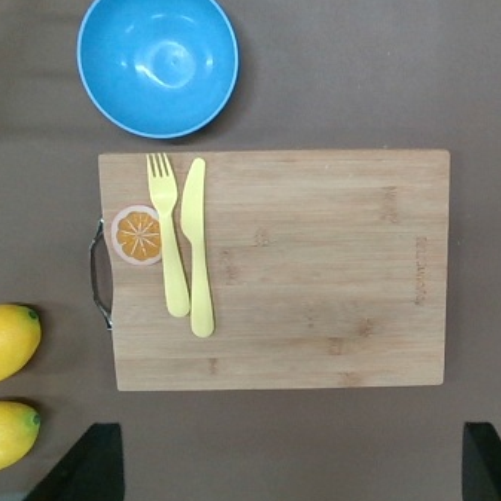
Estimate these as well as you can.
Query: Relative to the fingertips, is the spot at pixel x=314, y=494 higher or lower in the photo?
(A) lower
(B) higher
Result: (A) lower
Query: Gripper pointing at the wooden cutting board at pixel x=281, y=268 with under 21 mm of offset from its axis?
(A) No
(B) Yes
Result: (A) No
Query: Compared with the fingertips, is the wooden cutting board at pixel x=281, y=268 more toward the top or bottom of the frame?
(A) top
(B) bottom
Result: (A) top
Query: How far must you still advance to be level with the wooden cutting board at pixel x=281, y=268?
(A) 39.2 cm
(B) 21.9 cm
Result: (A) 39.2 cm
